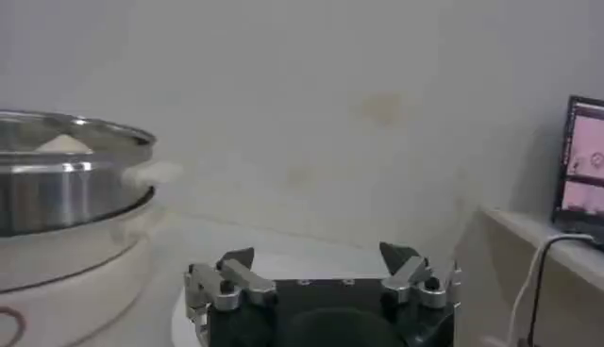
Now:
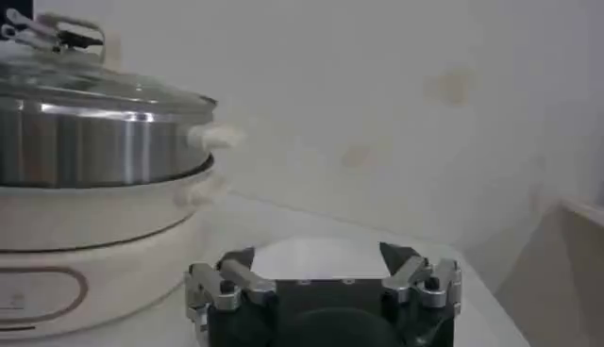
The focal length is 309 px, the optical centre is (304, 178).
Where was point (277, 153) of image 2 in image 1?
[227, 174]
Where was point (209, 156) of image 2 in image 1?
[150, 188]
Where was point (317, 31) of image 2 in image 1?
[259, 61]
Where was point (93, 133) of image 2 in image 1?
[29, 186]
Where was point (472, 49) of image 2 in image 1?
[397, 78]
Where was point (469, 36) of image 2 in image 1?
[394, 66]
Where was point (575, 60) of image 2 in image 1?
[481, 88]
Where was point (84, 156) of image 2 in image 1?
[20, 207]
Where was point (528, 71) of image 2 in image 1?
[445, 97]
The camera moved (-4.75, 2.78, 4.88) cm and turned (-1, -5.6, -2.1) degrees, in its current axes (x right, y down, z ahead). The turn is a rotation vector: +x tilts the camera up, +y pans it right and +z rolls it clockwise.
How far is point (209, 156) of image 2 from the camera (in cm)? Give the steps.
Same point in image 1: (150, 188)
Lens distortion: small
Corrected for the turn = (150, 188) rotated by (1, 5.6, 2.1) degrees = (186, 177)
Shift in x = 186 - 209 = -23 px
Pixels from centre = 186 - 304 = -118 px
Depth = (focal length * move right - pixels from centre * move ahead) / shift = (309 * (-4.75) - (-118) * 4.88) / (-23) = (-1467.75 - (-575.84)) / (-23) = -891.91 / (-23) = 38.8 cm
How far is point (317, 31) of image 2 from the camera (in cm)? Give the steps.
Same point in image 1: (259, 61)
Lens distortion: small
Corrected for the turn = (259, 61) rotated by (1, 5.6, 2.1) degrees = (294, 55)
Shift in y = 55 - 31 = 24 px
Pixels from centre = 55 - 178 = -123 px
Depth = (focal length * move down - pixels from centre * move ahead) / shift = (309 * 2.78 - (-123) * 4.88) / 24 = (859.02 - (-600.24)) / 24 = 1459.26 / 24 = 60.8 cm
